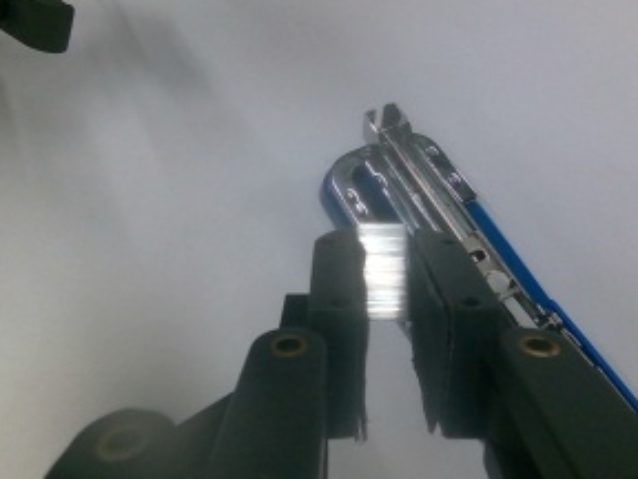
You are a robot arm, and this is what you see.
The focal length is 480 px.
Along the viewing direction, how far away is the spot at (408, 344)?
18.7 cm.
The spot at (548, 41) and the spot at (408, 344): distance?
20.5 cm.
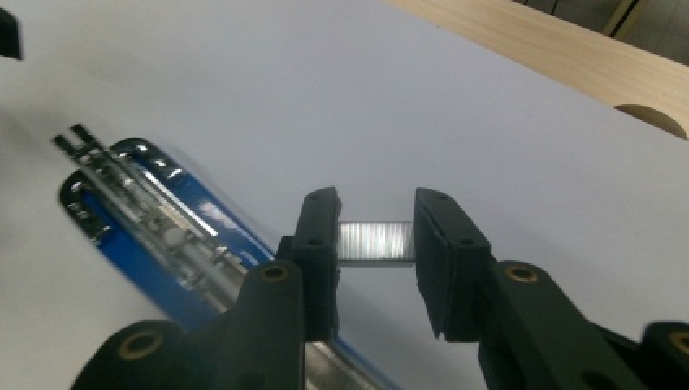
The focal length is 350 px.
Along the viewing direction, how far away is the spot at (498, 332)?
6.4 cm.
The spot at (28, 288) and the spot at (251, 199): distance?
11.4 cm.
